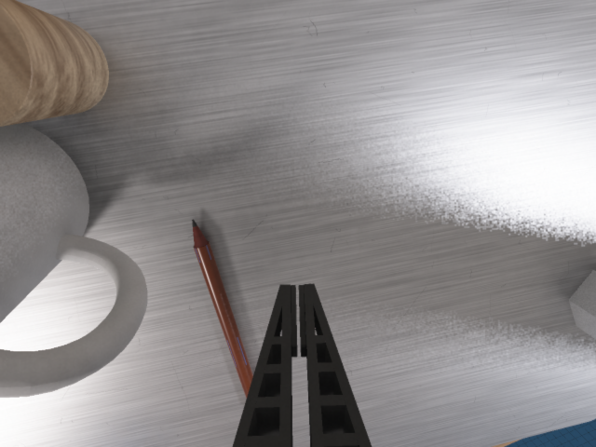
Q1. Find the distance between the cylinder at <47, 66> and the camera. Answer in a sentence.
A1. In this image, the depth of the cylinder at <47, 66> is roughly 10.1 centimeters.

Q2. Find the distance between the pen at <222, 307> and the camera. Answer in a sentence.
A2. In this image, the depth of the pen at <222, 307> is roughly 18.6 centimeters.

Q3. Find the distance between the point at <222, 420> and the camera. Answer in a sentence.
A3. In this image, the depth of the point at <222, 420> is roughly 21.8 centimeters.

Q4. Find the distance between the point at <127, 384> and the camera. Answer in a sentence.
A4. In this image, the depth of the point at <127, 384> is roughly 20.1 centimeters.

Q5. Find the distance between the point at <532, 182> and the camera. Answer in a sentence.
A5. In this image, the depth of the point at <532, 182> is roughly 19.9 centimeters.

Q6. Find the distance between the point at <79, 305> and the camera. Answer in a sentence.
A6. In this image, the depth of the point at <79, 305> is roughly 18.2 centimeters.

